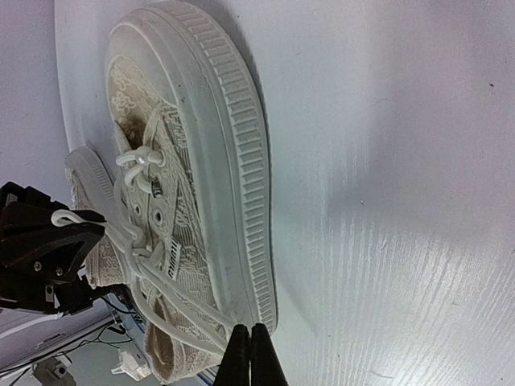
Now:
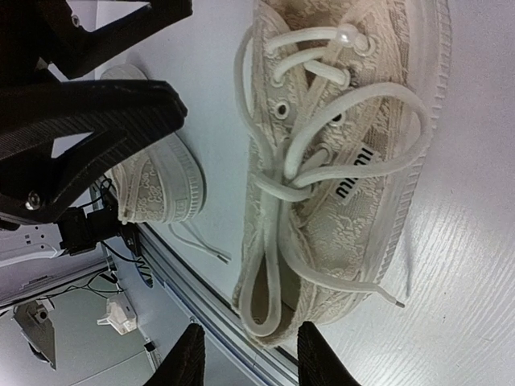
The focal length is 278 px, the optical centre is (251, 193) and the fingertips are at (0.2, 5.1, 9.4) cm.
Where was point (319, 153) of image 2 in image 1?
[159, 244]
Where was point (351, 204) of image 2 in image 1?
[180, 281]
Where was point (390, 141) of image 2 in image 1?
[194, 231]
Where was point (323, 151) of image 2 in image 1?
[161, 243]
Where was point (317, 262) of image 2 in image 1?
[176, 322]
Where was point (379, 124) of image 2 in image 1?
[180, 220]
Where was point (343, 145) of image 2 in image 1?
[165, 239]
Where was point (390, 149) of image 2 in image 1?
[196, 237]
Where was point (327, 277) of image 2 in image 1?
[188, 332]
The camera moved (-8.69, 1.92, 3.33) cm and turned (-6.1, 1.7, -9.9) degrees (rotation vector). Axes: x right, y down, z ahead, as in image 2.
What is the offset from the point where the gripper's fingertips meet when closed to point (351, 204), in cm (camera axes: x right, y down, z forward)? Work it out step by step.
In image 1: (180, 281)
Lens distortion: small
Without the rotation = (180, 281) rotated by (6.1, -1.7, 9.9) degrees = (162, 236)
Disparity in x = 162 - 351 = -189 px
Pixels from centre = 162 - 251 = -89 px
Depth = (focal length · move right - pixels from centre · move ahead) / disparity = (278 · (-8.69) - (-89) · 3.33) / (-189) = (-2415.82 - (-296.37)) / (-189) = -2119.45 / (-189) = 11.2 cm
Right of the camera ≈ 4.2 cm
Down from the camera ≈ 0.5 cm
Offset = (right, down, depth) - fingertips = (4.2, 0.5, 11.2) - (0.2, 5.1, 9.4) = (4.0, -4.6, 1.8) cm
If I closed now, would that point be between the fingertips? no
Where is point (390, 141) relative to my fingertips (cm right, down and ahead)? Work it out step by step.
In image 1: (194, 231)
Lens distortion: too large to triangulate
Estimated depth ≈ 9.8 cm
Right of the camera ≈ 5.4 cm
Down from the camera ≈ -2.0 cm
Offset = (right, down, depth) - fingertips = (5.4, -2.0, 9.8) - (0.2, 5.1, 9.4) = (5.2, -7.1, 0.4) cm
If I closed now, would that point be between the fingertips? no
